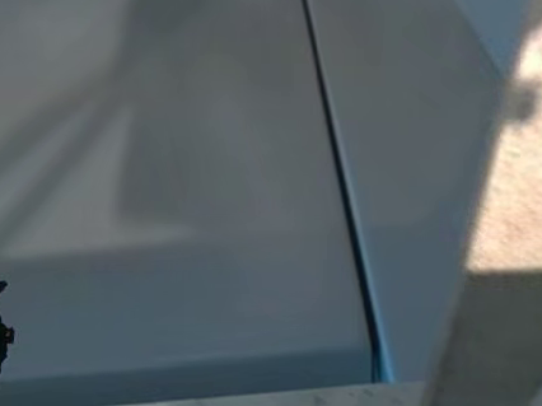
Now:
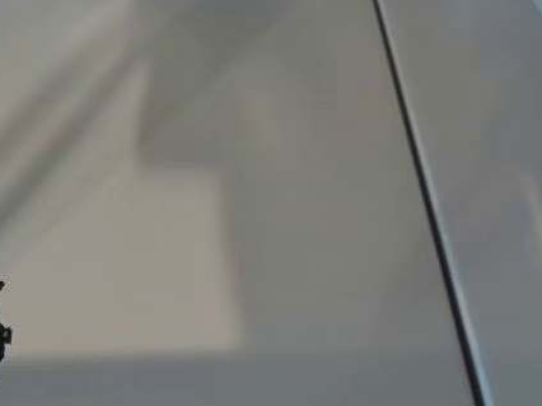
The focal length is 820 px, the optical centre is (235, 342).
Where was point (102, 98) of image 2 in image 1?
[59, 70]
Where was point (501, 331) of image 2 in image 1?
[392, 214]
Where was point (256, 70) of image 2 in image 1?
[193, 41]
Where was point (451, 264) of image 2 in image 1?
[353, 171]
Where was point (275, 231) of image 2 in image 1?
[206, 157]
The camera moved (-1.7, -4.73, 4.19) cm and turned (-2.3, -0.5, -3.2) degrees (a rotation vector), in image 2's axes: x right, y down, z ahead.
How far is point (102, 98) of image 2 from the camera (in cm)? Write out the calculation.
In image 1: (59, 70)
Lens distortion: small
With the camera's turn undone = (59, 70) rotated by (2.3, 0.5, 3.2) degrees = (81, 24)
Disparity in y = 24 - 98 = -74 px
Pixels from centre = 24 - 342 = -318 px
Depth = (focal length * move down - pixels from centre * move ahead) / disparity = (820 * (-4.73) - (-318) * 4.19) / (-74) = (-3878.6 - (-1332.42)) / (-74) = -2546.18 / (-74) = 34.4 cm
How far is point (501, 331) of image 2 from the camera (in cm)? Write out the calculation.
In image 1: (392, 214)
Lens distortion: small
With the camera's turn undone = (392, 214) rotated by (2.3, 0.5, 3.2) degrees = (408, 189)
Disparity in y = 189 - 331 = -142 px
Pixels from centre = 189 - 342 = -153 px
Depth = (focal length * move down - pixels from centre * move ahead) / disparity = (820 * (-4.73) - (-153) * 4.19) / (-142) = (-3878.6 - (-641.07)) / (-142) = -3237.53 / (-142) = 22.8 cm
